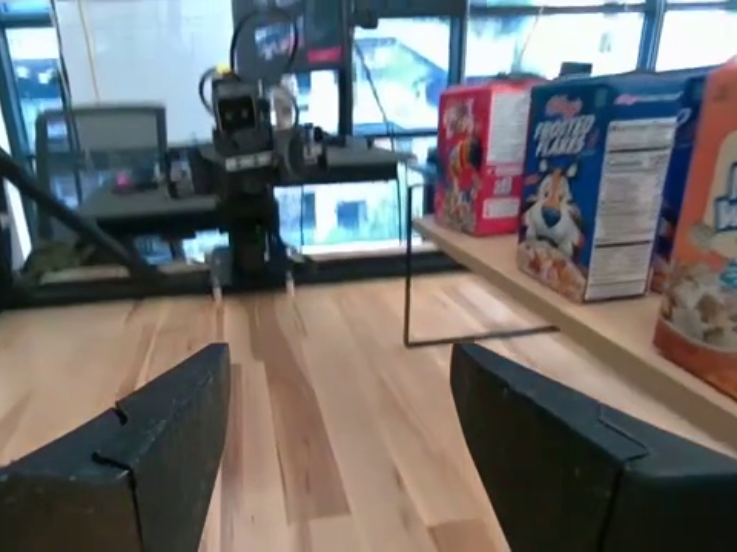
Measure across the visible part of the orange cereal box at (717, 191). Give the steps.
True span ≈ 12.4 cm
Endpoints: (717, 69), (717, 387)
Span in the image = 387 - 69 = 318 px
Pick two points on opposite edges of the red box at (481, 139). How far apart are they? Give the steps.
True span ≈ 12.4 cm
Endpoints: (470, 234), (489, 83)
Span in the image = sqrt((489 - 470)^2 + (234 - 83)^2) = 152 px
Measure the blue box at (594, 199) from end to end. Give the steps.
True span ≈ 11.9 cm
Endpoints: (584, 300), (608, 78)
Span in the image = sqrt((608 - 584)^2 + (300 - 78)^2) = 223 px
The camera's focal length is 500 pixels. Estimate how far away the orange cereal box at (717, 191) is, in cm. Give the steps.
Depth = focal length * true span / span in the image = 500 * 12.4 / 318 = 19.5 cm
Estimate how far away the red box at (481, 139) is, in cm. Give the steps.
Depth = focal length * true span / span in the image = 500 * 12.4 / 152 = 40.8 cm
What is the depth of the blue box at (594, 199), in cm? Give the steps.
Depth = focal length * true span / span in the image = 500 * 11.9 / 223 = 26.7 cm
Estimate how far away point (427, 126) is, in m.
3.57
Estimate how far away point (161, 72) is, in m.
2.94
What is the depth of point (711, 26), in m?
3.53
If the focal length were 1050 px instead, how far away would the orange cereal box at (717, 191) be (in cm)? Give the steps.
Depth = focal length * true span / span in the image = 1050 * 12.4 / 318 = 40.9 cm
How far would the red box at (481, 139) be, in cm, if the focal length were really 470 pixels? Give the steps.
Depth = focal length * true span / span in the image = 470 * 12.4 / 152 = 38.3 cm
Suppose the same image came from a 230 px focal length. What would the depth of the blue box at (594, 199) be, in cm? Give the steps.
Depth = focal length * true span / span in the image = 230 * 11.9 / 223 = 12.3 cm
